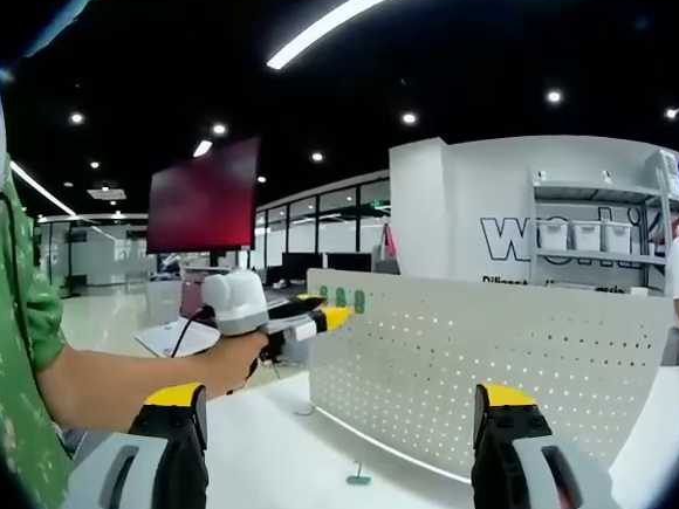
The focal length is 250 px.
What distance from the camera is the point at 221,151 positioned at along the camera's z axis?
70.6 centimetres

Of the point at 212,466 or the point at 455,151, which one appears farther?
the point at 455,151

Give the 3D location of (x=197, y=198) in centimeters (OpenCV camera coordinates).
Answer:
(-48.4, -20.1, 73.3)

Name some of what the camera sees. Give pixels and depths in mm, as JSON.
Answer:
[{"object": "pale table", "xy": [313, 475], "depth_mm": 317}]

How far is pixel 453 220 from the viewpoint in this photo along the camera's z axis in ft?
8.53

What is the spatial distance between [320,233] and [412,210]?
2553mm

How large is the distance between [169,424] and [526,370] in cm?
37.7

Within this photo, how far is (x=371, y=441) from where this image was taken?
1.381 ft

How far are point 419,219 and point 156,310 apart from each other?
405.3cm

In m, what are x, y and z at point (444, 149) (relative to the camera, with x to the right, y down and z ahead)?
(1.216, -1.255, 2.534)

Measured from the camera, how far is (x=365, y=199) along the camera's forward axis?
418.3cm

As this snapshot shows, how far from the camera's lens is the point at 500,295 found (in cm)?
27.9

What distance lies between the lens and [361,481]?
0.980ft

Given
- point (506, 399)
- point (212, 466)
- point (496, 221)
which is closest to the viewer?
point (506, 399)

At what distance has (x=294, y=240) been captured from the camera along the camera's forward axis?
207.72 inches

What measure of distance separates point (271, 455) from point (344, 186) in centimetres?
446.5

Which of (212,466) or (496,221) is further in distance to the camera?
(496,221)

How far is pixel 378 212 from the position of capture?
399.2 centimetres
